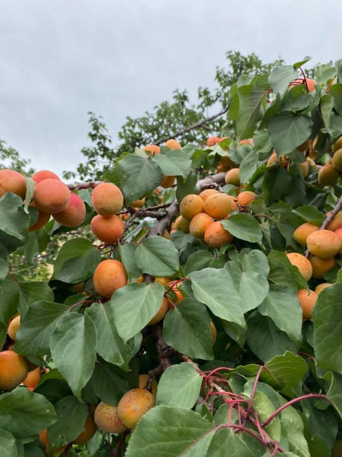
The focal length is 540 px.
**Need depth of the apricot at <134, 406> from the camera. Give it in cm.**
57.8

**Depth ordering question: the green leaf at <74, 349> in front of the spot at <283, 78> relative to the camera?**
Yes

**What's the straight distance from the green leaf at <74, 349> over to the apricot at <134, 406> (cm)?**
9.0

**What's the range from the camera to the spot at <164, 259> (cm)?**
64.3

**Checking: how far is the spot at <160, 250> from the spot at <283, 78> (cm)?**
33.3

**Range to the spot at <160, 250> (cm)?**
64.8

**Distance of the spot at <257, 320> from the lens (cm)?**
68.1

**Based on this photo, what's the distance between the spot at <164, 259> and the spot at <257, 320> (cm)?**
14.7

